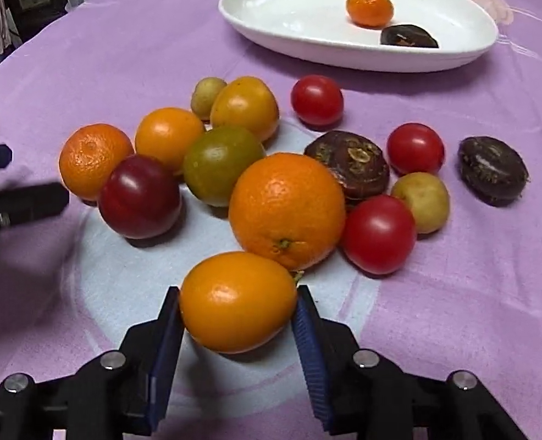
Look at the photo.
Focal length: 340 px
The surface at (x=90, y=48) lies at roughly 30.4 cm from the camera.
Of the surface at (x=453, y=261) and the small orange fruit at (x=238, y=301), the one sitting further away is the surface at (x=453, y=261).
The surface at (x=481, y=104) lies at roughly 19.6 cm from the camera.
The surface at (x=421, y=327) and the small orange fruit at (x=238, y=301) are 7.5 cm apart.
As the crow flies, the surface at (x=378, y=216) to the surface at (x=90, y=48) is 35.6 cm.
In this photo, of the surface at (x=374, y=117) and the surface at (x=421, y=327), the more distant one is the surface at (x=374, y=117).
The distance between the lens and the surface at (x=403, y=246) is 12.1 cm.
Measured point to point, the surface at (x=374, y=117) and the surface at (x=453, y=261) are 10.1 cm apart.
